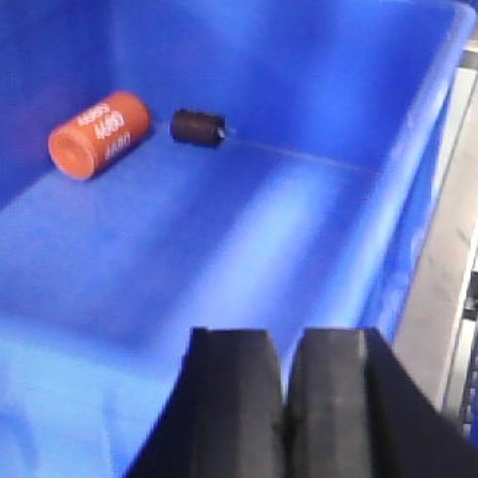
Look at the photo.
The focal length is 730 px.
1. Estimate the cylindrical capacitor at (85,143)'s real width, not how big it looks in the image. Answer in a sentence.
To grasp the cylindrical capacitor at (85,143), the gripper must open about 1.8 in.
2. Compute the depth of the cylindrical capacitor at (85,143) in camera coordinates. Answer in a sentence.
The estimated depth of the cylindrical capacitor at (85,143) from the camera is 22.7 in.
